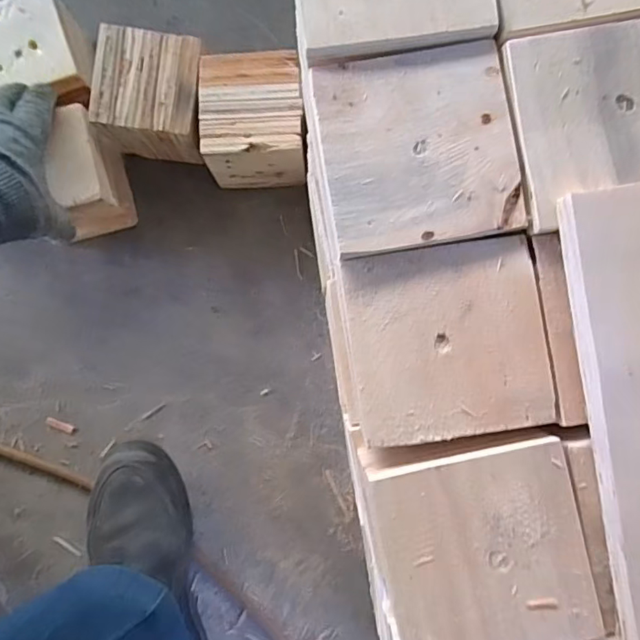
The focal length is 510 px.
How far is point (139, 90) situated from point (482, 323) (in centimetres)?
39.3

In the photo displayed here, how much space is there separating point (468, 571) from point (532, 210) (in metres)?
0.169

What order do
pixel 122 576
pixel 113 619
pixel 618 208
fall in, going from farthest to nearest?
pixel 122 576 > pixel 113 619 > pixel 618 208

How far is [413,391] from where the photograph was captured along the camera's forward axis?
24.4 cm

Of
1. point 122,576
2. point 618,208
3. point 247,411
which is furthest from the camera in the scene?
point 247,411

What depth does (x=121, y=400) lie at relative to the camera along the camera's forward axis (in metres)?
0.543

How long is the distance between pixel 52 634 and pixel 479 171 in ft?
1.339

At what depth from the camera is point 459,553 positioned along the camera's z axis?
9.28 inches

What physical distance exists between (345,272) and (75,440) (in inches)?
16.78

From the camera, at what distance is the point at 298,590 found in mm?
531

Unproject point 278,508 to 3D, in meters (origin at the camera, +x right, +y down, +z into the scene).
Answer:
(-0.044, 0.197, 0.538)

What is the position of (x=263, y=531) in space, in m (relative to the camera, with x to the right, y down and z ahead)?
(-0.060, 0.222, 0.539)

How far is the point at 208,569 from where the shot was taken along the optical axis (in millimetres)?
537

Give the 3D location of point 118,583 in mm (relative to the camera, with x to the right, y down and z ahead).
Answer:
(-173, 226, 441)

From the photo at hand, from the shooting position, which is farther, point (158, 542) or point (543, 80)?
point (158, 542)

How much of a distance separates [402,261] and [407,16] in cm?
11.2

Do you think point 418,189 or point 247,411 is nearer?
point 418,189

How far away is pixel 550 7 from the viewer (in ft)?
0.792

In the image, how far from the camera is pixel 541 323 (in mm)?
245

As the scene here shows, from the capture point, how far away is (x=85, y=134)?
1.515 ft

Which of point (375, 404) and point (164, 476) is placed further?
point (164, 476)

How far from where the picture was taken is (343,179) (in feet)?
0.784

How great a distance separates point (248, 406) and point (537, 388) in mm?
352
